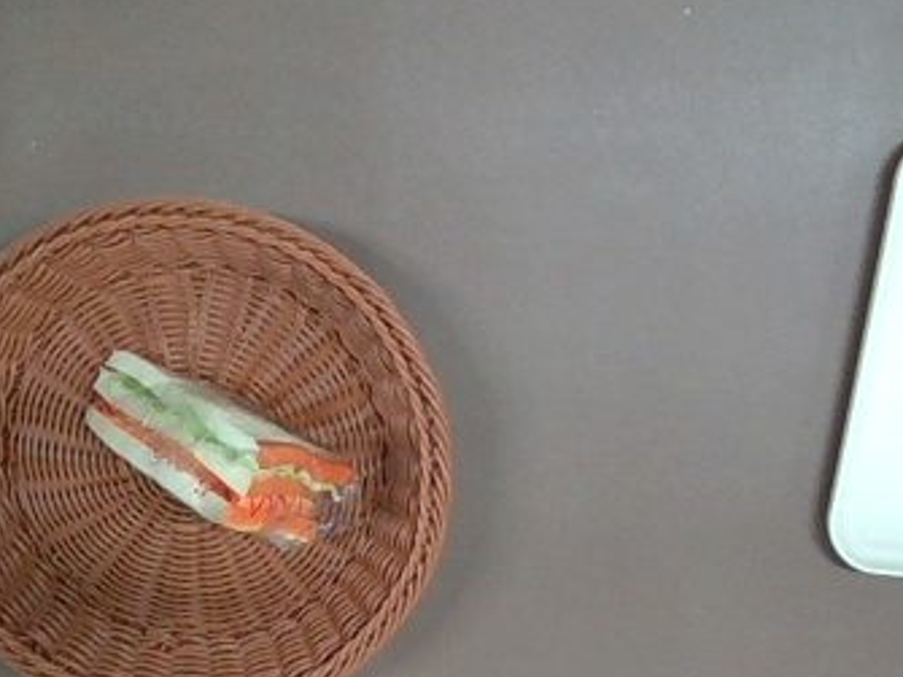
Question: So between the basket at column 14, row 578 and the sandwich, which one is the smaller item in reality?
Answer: the sandwich

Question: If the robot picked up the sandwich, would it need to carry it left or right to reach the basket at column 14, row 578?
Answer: left

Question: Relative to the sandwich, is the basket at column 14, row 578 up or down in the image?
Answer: down

